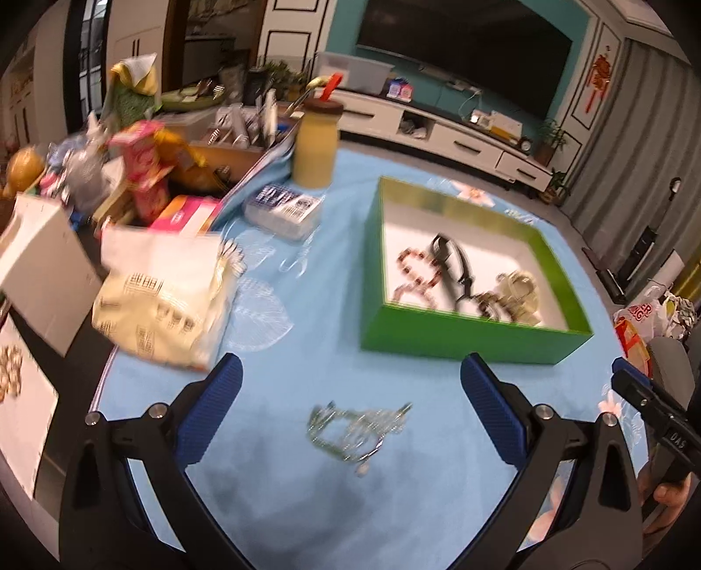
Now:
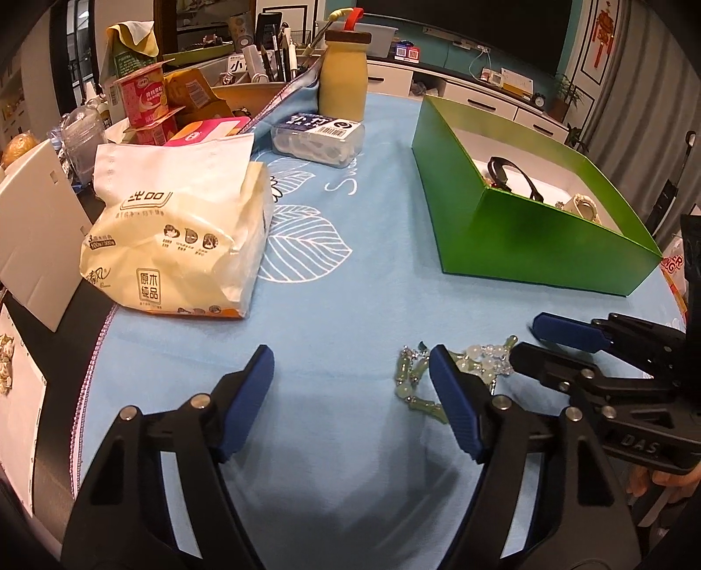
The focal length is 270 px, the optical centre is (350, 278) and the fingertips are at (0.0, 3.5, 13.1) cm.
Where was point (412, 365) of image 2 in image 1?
[321, 417]
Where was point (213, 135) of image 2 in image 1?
[192, 223]
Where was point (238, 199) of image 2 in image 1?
[208, 293]
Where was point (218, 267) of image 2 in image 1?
[195, 343]
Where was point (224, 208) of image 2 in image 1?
[198, 298]
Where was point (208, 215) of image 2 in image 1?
[188, 302]
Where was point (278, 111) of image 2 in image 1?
[251, 184]
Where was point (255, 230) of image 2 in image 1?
[221, 312]
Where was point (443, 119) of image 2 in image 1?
[380, 218]
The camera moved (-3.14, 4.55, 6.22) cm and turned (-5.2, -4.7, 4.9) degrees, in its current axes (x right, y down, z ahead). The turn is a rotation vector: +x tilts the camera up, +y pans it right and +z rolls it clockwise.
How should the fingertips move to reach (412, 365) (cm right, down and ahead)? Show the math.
In image 1: (321, 417)
Lens distortion: too large to triangulate
Estimated depth ≈ 13.9 cm
Right of the camera ≈ 3.4 cm
Down from the camera ≈ 4.8 cm
Offset = (right, down, depth) - fingertips = (3.4, 4.8, 13.9) - (0.0, 3.5, 13.1) = (3.4, 1.3, 0.8) cm
If I closed now, would that point be between the fingertips? maybe
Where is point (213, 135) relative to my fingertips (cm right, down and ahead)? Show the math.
In image 1: (192, 223)
Lens distortion: too large to triangulate
Estimated depth ≈ 15.9 cm
Right of the camera ≈ -10.1 cm
Down from the camera ≈ -10.5 cm
Offset = (right, down, depth) - fingertips = (-10.1, -10.5, 15.9) - (0.0, 3.5, 13.1) = (-10.1, -14.0, 2.8) cm
If I closed now, would that point be between the fingertips? no
